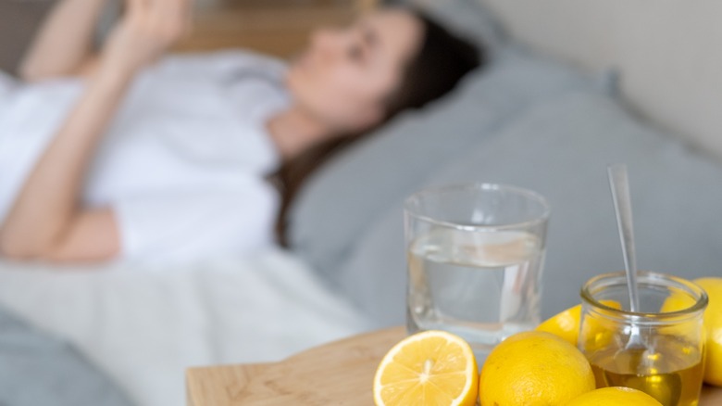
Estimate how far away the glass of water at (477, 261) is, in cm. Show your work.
Edges: (480, 183), (480, 362)
True span ≈ 10.8 cm
Span in pixels = 362 − 183 = 179 px
Focal length ≈ 1580 px
Depth = focal length × true span ÷ span in pixels = 1580 × 10.8 ÷ 179 = 95.3 cm
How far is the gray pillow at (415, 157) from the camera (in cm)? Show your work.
Edges: (312, 264), (536, 55)
True span ≈ 31.1 cm
Span in pixels = √((536 − 312)² + (264 − 55)²) = 306 px
Depth = focal length × true span ÷ span in pixels = 1580 × 31.1 ÷ 306 = 160.6 cm
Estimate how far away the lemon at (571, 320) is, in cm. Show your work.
Edges: (535, 329), (620, 304)
True span ≈ 5.2 cm
Span in pixels = √((620 − 535)² + (329 − 304)²) = 89 px
Depth = focal length × true span ÷ span in pixels = 1580 × 5.2 ÷ 89 = 92.3 cm
